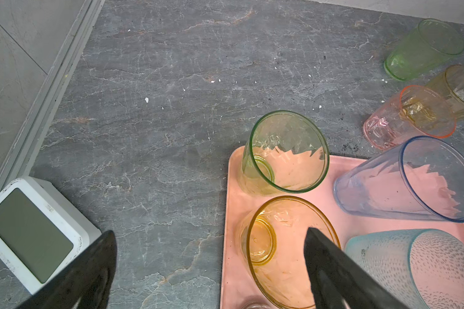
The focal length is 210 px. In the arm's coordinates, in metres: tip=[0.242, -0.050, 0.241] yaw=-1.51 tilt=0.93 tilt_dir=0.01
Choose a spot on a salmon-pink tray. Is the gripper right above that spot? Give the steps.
Salmon-pink tray: pixel (240, 291)
Where the gripper would land: (199, 238)
Offset right in the image ~ 0.055 m
Offset up in the image ~ -0.059 m
Image right, in the arm's axes = (cos(yaw), sin(yaw)) = (cos(-1.51), sin(-1.51)) = (0.061, -0.998)
Image up, in the arm's axes = (-sin(yaw), cos(yaw)) = (0.998, 0.061)
Move = offset right * image right + offset up * image up = 0.055 * (0.061, -0.998) + (-0.059) * (0.998, 0.061) = (-0.056, -0.058) m
New position = tip + move = (0.242, -0.050) + (-0.056, -0.058) = (0.186, -0.108) m
Length of the move = sqrt((-0.056)**2 + (-0.058)**2) = 0.081 m
Lined up (within 0.02 m)? 0.081 >= 0.02, so no
